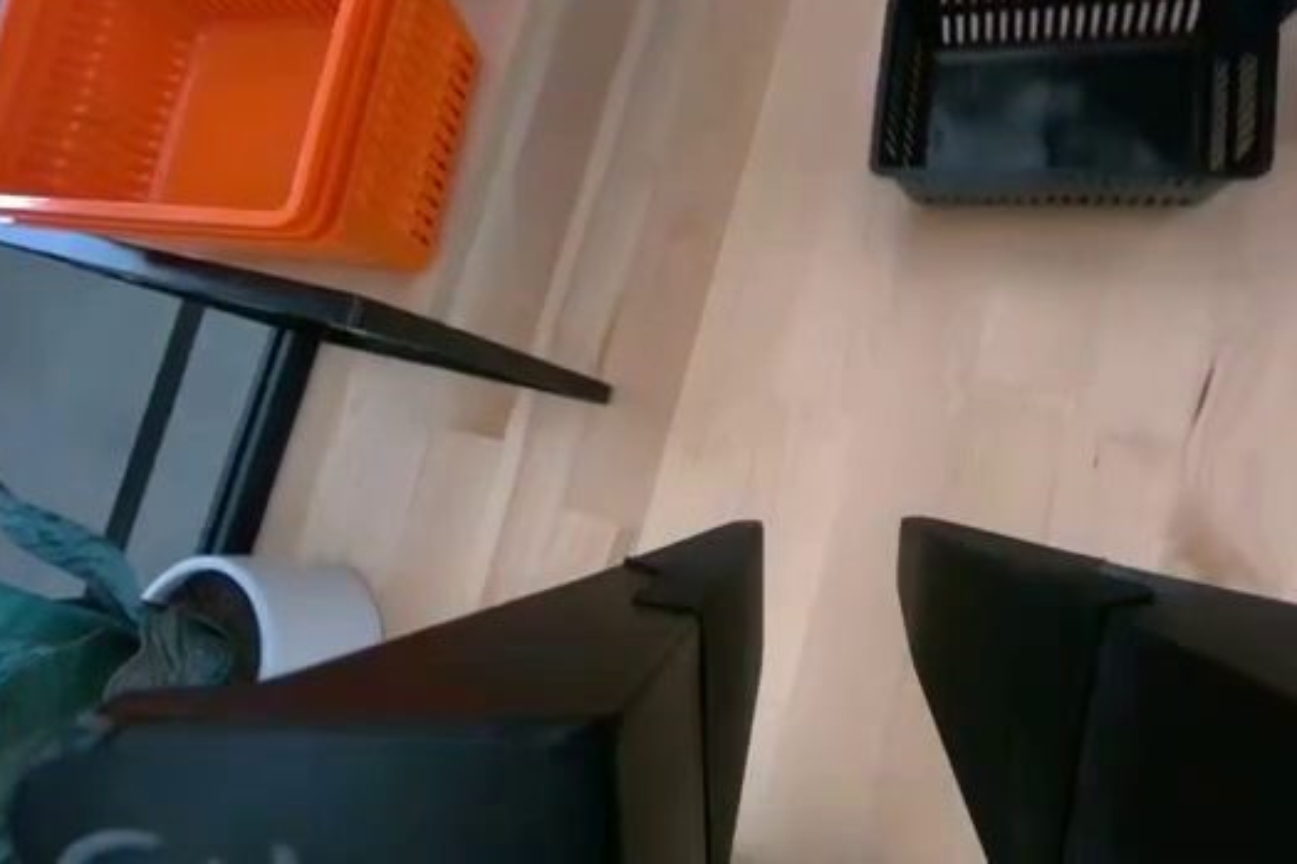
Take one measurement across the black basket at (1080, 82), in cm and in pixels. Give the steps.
Real size ≈ 16.5 cm
Edge pixels: (879, 89), (1275, 89)
Apparent size = 1275 - 879 = 396 px
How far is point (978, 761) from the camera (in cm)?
8.4
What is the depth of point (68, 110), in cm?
28.0
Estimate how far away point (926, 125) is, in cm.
40.5
